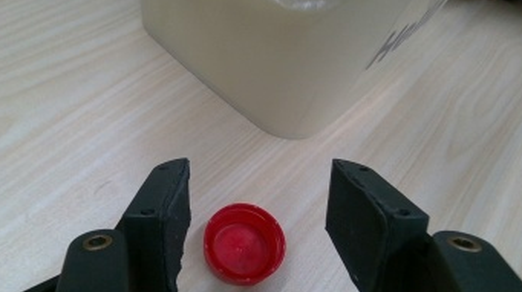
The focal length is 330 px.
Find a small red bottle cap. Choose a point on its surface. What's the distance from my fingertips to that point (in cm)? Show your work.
Where the fingertips would meet: at (261, 191), depth ≈ 11.4 cm
Small red bottle cap: at (245, 246), depth ≈ 14.1 cm
Forward = object depth - fingertip depth = 14.1 - 11.4 = 2.7 cm
Right of the fingertips ≈ -0.4 cm
Down from the fingertips ≈ 2.5 cm
Straight-line distance = √(forward² + right² + down²) = √(2.7² + (-0.4)² + 2.5²) = 3.7 cm
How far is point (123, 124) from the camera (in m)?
0.169
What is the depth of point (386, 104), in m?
0.209
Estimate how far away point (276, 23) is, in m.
0.124
